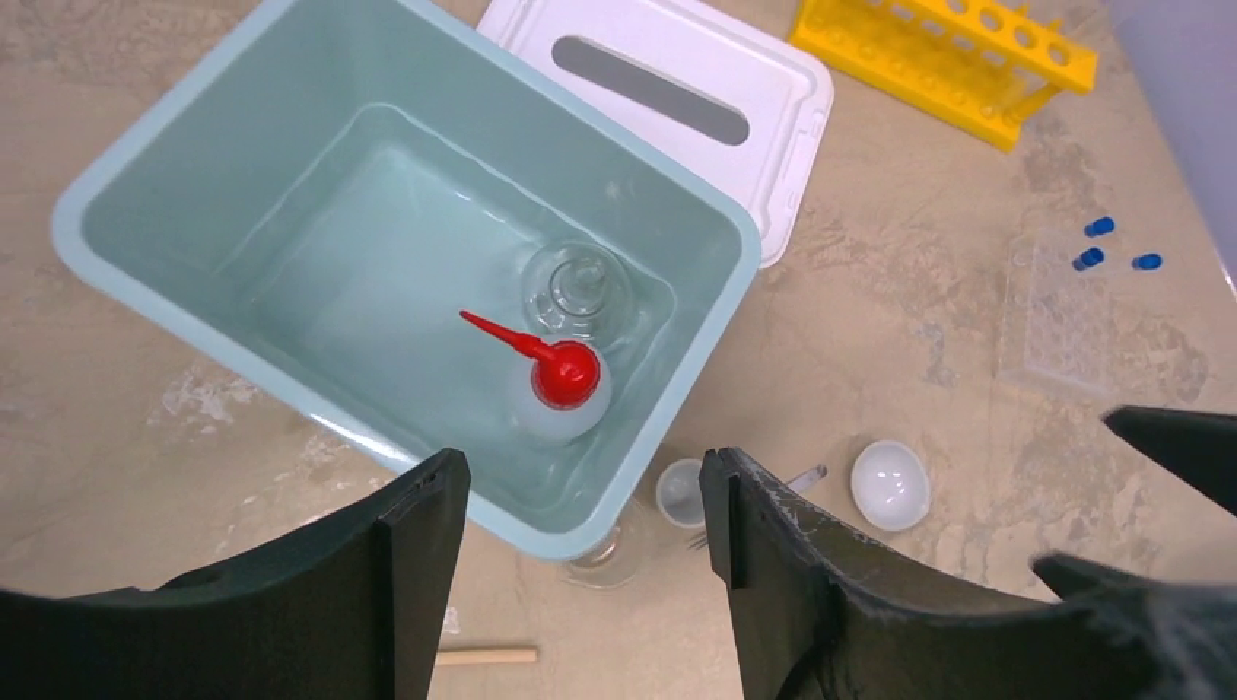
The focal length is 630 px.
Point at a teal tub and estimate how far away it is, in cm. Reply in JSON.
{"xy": [324, 203], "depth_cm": 43.7}
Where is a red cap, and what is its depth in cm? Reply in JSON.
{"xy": [565, 360], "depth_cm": 30.2}
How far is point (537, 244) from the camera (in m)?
0.465
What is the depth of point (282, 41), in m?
0.328
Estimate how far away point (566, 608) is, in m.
0.417
